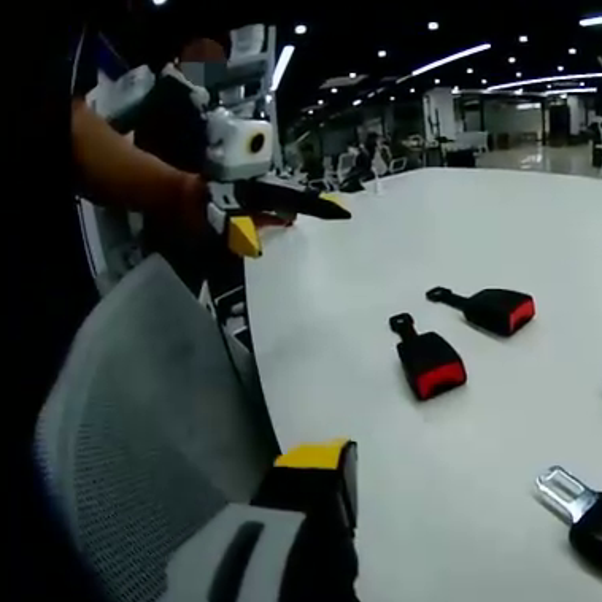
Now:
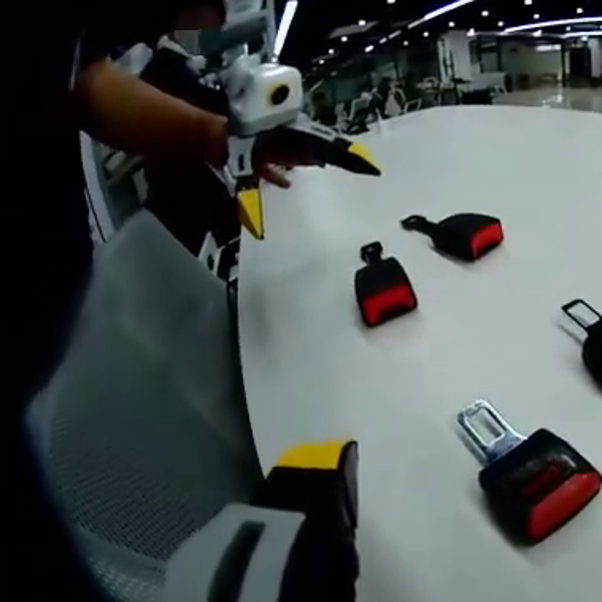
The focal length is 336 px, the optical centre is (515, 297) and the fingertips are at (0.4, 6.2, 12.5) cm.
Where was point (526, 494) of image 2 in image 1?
out of view
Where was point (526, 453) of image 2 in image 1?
out of view
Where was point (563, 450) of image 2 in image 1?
out of view
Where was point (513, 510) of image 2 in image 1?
out of view
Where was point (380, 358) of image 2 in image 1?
[439, 431]
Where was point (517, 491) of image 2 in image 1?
out of view
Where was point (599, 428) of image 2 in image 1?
out of view
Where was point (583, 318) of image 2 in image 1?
out of view
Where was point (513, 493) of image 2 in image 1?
out of view
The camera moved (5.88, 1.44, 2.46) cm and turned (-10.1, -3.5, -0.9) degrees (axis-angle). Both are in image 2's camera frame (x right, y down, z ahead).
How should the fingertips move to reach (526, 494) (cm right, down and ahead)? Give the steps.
In image 1: out of view, so can't triangulate
Depth by eye ≈ 13.4 cm
Right of the camera ≈ 0.5 cm
Down from the camera ≈ 9.0 cm
From the fingertips = (right, down, depth) - fingertips = (0.5, 9.0, 13.4) - (0.4, 6.2, 12.5) = (0.1, 2.8, 0.9) cm
Between the fingers? no
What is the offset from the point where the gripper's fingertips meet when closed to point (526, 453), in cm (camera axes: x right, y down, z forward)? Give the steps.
In image 1: out of view, so can't triangulate
Depth by eye ≈ 15.2 cm
Right of the camera ≈ 0.5 cm
Down from the camera ≈ 7.6 cm
From the fingertips = (right, down, depth) - fingertips = (0.5, 7.6, 15.2) - (0.4, 6.2, 12.5) = (0.1, 1.4, 2.7) cm
Between the fingers? no
